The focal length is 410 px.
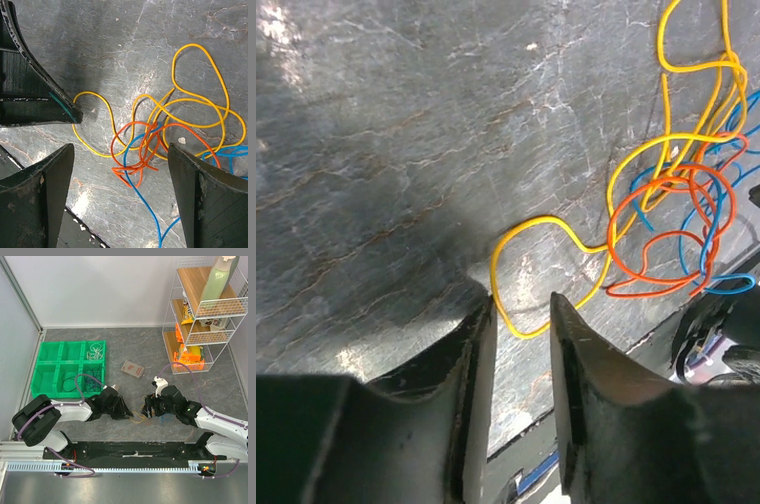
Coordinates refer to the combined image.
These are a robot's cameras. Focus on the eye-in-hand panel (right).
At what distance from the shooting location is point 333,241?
0.098 metres

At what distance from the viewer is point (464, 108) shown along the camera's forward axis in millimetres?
105

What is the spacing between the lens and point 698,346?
1.268 feet

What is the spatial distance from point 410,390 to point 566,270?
11.7cm

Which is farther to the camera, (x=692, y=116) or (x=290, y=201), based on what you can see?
(x=692, y=116)

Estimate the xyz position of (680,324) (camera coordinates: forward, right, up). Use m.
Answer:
(0.349, 0.150, -0.062)

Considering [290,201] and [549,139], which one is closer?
[290,201]

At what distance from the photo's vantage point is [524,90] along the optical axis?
0.115m

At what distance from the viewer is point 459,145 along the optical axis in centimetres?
10.9

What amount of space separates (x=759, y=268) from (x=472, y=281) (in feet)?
1.392

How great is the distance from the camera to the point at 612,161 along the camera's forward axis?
0.162 metres

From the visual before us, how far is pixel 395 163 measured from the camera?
99 millimetres

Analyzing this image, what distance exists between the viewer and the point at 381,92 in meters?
0.089

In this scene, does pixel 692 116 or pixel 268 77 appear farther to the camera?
pixel 692 116

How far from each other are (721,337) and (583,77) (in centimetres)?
40.0

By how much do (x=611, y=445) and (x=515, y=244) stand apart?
98 millimetres

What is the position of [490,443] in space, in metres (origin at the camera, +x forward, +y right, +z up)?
(0.210, -0.009, -0.098)

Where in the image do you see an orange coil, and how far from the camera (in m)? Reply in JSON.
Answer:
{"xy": [678, 168], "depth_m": 0.198}
